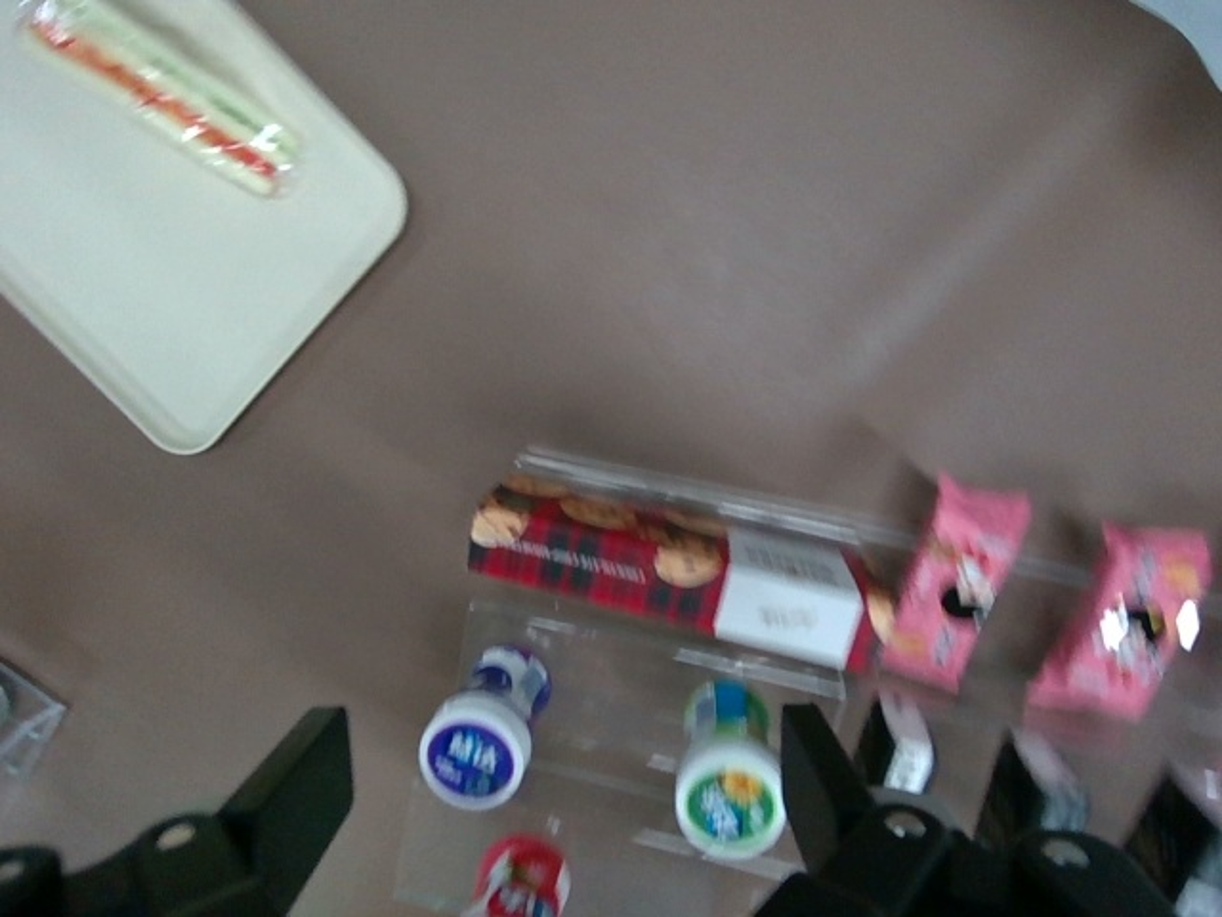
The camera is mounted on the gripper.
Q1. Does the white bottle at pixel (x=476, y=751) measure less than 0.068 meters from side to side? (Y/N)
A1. Y

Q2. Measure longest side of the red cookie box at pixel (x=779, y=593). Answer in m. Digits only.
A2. 0.22

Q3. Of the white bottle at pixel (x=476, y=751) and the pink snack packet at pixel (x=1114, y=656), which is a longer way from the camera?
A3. pink snack packet

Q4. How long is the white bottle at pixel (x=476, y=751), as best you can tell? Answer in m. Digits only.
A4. 0.09

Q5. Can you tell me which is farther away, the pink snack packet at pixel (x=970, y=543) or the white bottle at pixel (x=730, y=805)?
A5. pink snack packet

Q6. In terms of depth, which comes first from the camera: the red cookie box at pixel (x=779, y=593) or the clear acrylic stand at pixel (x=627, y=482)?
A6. red cookie box

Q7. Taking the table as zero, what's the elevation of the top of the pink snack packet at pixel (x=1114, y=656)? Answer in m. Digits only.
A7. 0.07

